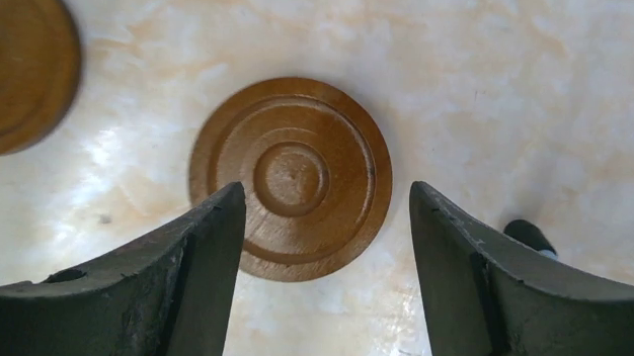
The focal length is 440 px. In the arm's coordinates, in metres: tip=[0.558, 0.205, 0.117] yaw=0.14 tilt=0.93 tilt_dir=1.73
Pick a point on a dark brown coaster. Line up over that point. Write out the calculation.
Dark brown coaster: at (292, 141)
Spot straight below the gripper: (333, 176)
Offset right in the picture: about -0.022 m
Offset up in the picture: about 0.018 m
Picture right, in the arm's axes = (cos(yaw), sin(yaw)) = (cos(0.14), sin(0.14)) = (0.990, 0.140)
Picture up, in the arm's axes = (-sin(yaw), cos(yaw)) = (-0.140, 0.990)
Move = offset right * picture right + offset up * picture up = -0.022 * (0.990, 0.140) + 0.018 * (-0.140, 0.990) = (-0.024, 0.015) m
Target = tip + move = (0.558, 0.205) + (-0.024, 0.015) = (0.534, 0.220) m
Distance to move = sqrt((-0.024)^2 + 0.015^2) = 0.028 m
Lined up already (within 0.02 m)? 0.028 >= 0.02, so no
